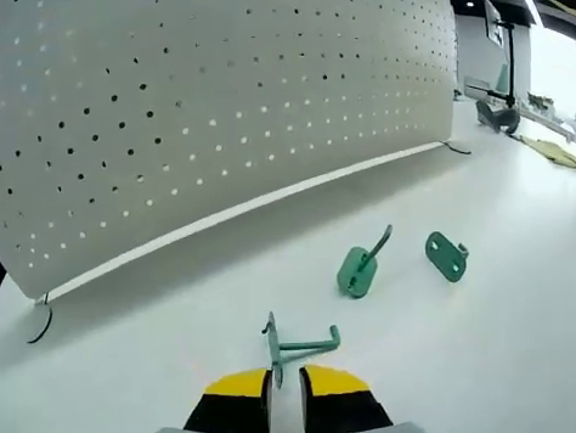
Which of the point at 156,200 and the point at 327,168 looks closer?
the point at 156,200

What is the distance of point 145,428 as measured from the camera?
92 millimetres

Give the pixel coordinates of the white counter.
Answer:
[518, 315]

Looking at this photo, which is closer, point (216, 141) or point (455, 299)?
point (455, 299)

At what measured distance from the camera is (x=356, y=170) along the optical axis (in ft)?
1.081

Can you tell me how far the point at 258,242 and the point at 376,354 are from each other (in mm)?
137

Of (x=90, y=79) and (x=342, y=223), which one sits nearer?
(x=90, y=79)

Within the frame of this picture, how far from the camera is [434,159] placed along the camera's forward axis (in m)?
0.356

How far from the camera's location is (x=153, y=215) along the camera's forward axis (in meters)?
0.221

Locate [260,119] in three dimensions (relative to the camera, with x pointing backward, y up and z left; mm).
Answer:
(-237, 94, 26)

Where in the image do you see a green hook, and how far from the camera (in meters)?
(297, 349), 0.130 meters

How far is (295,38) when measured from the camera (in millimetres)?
212

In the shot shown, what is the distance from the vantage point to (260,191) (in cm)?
27.2

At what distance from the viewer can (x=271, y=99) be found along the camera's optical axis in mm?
232

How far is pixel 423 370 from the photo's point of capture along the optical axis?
11.2 centimetres

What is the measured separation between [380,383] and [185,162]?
0.745ft

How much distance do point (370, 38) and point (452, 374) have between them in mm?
340

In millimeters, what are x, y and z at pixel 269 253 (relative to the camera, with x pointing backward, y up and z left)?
(-211, -31, 16)

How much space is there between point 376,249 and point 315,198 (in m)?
0.124
